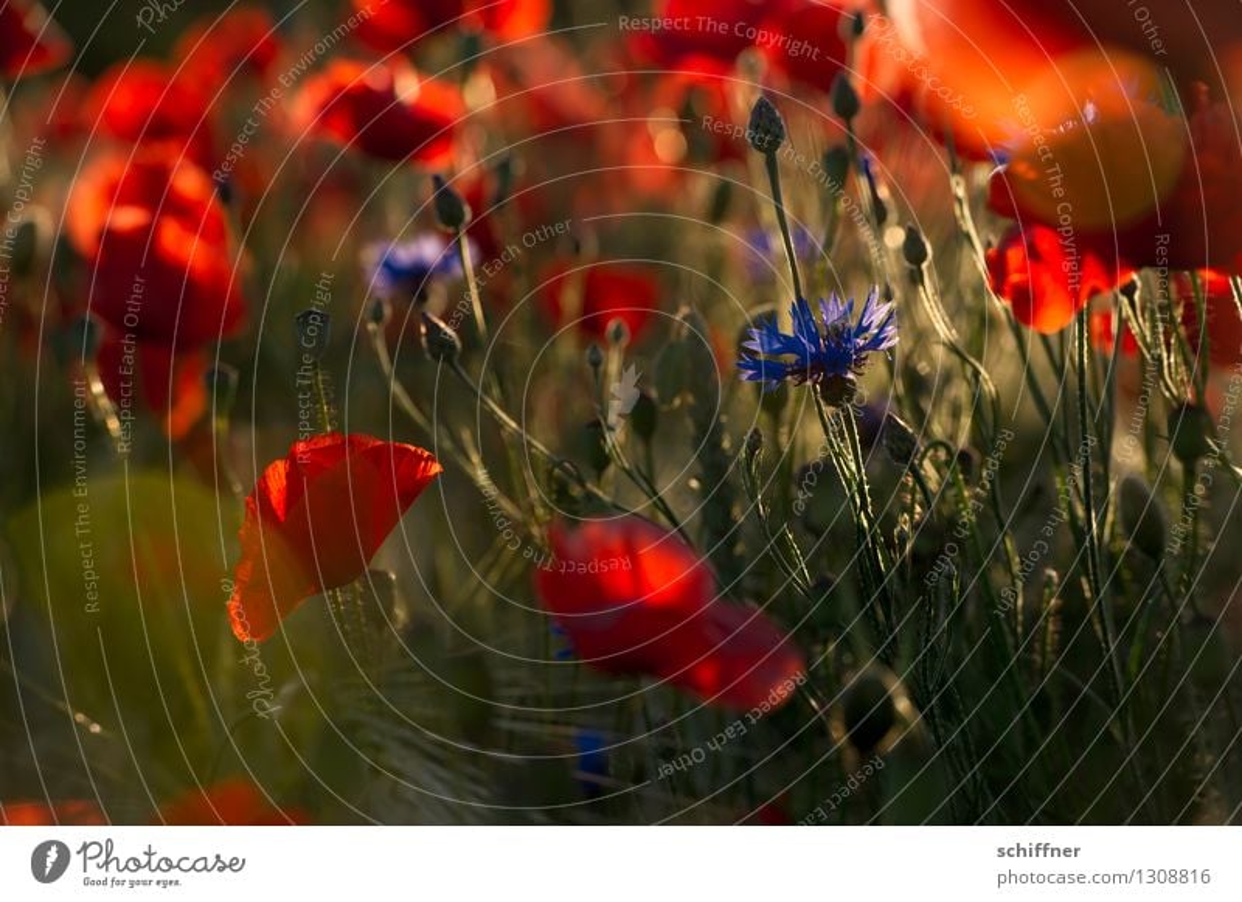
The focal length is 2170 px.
Please work out how wide the poppy seed capsule @ 1141,517 is. In centimetres, please. Answer: Maybe 1.1 centimetres.
Check whether the width of the poppy bud @ 868,710 is under 3 centimetres. Answer: Yes
how big is the poppy bud @ 868,710 lengthwise
In centimetres, please. Answer: I'd guess 2.0 centimetres.
What's your best estimate of how long the blue cornflower @ 818,343 is? In centimetres, please. Answer: I'd say 3.8 centimetres.
